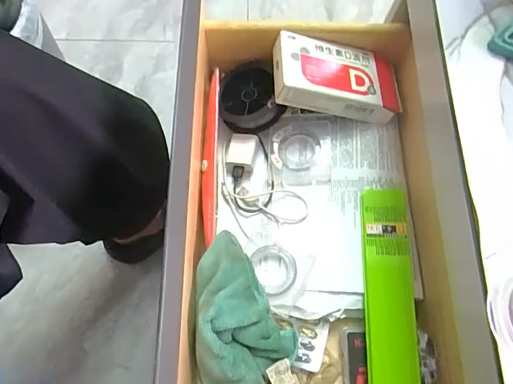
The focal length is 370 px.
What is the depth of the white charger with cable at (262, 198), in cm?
43.9
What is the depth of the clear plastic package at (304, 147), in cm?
44.4
